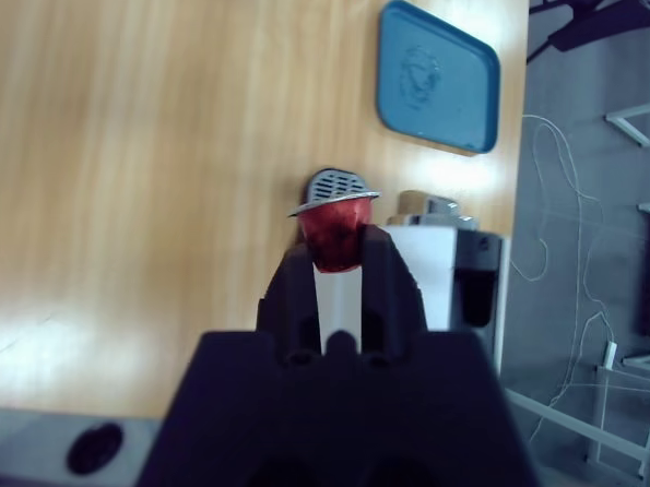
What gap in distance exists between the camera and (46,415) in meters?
0.271

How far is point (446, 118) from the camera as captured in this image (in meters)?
0.478

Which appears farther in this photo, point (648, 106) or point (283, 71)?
point (648, 106)

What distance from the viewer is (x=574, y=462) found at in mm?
2132

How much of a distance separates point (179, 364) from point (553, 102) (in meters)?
2.368

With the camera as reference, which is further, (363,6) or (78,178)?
(363,6)

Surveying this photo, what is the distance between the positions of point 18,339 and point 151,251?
121mm

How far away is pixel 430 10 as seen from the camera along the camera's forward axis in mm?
463

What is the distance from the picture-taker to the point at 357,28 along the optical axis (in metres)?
0.410

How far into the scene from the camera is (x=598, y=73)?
212.9 cm

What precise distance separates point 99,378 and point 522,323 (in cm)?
204.8

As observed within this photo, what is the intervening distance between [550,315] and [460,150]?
1.949 metres

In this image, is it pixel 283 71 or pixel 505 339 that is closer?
pixel 283 71

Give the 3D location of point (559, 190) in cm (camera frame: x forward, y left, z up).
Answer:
(193.7, -144.0, 32.6)

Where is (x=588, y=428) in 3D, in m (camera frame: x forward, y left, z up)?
(1.241, -1.084, -0.763)

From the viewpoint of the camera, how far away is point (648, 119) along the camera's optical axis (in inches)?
97.29

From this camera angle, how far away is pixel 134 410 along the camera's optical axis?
302 millimetres
